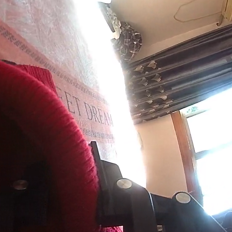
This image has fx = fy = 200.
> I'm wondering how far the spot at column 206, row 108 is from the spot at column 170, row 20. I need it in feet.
about 4.3 ft
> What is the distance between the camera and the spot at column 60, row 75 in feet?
about 1.2 ft
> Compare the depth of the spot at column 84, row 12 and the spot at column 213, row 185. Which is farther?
the spot at column 213, row 185
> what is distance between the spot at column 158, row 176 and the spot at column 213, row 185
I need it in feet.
about 2.8 ft
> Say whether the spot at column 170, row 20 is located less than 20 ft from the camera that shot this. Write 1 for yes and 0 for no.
1
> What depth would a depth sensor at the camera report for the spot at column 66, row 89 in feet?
about 1.2 ft
